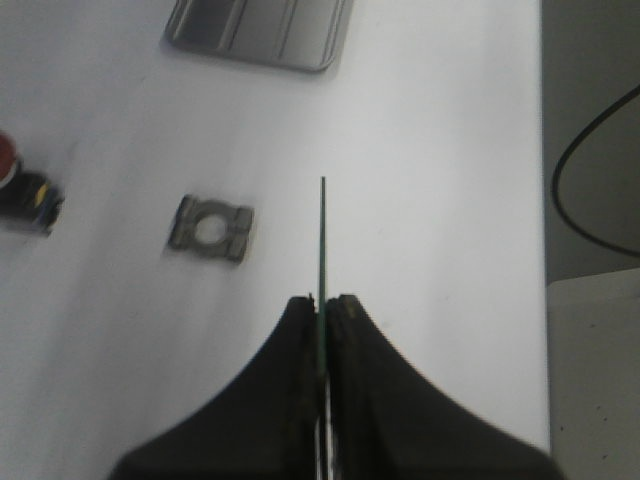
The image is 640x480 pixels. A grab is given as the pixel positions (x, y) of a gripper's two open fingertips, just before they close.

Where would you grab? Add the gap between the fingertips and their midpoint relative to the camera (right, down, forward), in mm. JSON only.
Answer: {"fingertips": [[201, 273], [223, 192]], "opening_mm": 64, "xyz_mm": [-77, 10, 351]}

